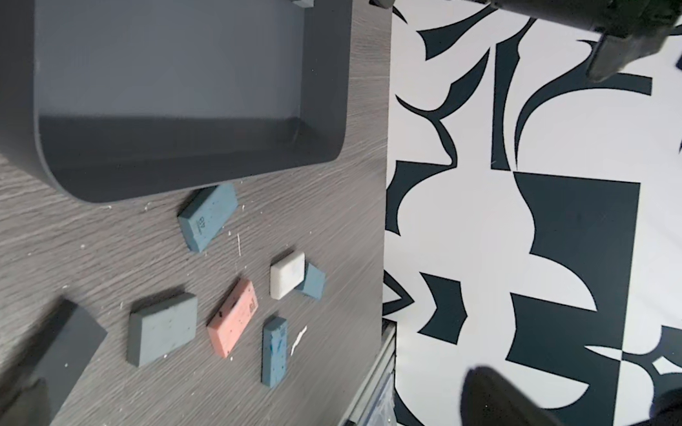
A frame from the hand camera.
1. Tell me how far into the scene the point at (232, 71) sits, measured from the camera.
~26.9 centimeters
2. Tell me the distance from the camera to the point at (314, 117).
~36.8 centimeters
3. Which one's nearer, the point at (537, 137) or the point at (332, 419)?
the point at (332, 419)
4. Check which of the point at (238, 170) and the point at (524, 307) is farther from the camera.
the point at (524, 307)
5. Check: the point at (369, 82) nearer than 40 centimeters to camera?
no
